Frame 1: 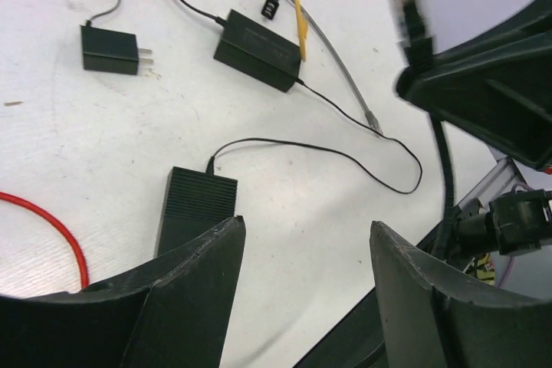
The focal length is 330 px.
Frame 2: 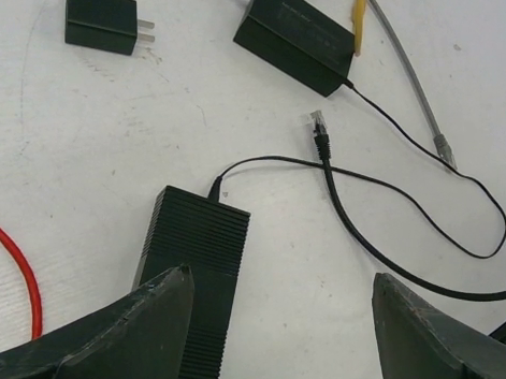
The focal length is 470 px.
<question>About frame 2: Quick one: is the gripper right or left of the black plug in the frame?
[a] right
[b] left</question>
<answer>[a] right</answer>
